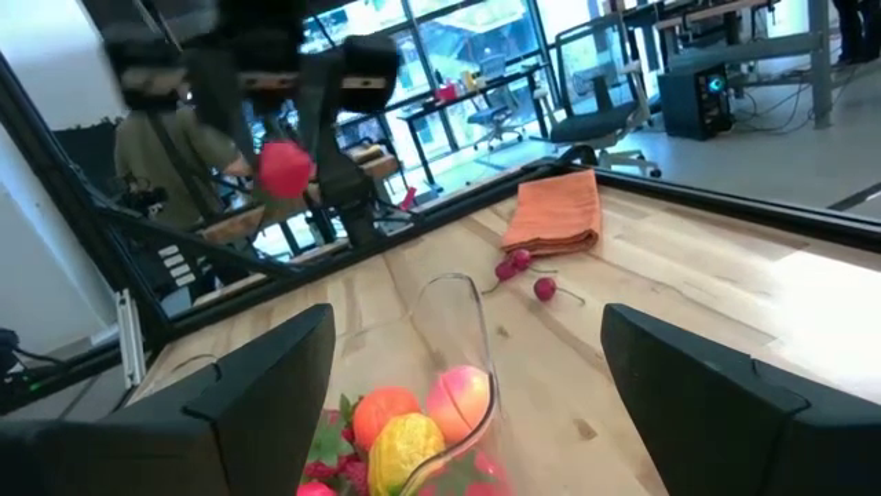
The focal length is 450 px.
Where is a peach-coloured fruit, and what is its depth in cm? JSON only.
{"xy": [457, 401], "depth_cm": 29.6}
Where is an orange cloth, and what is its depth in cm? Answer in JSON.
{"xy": [558, 215], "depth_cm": 61.1}
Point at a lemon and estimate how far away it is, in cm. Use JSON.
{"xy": [408, 442], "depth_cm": 27.1}
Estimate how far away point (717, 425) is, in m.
0.072
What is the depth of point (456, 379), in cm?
31.4
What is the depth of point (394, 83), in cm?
34.6
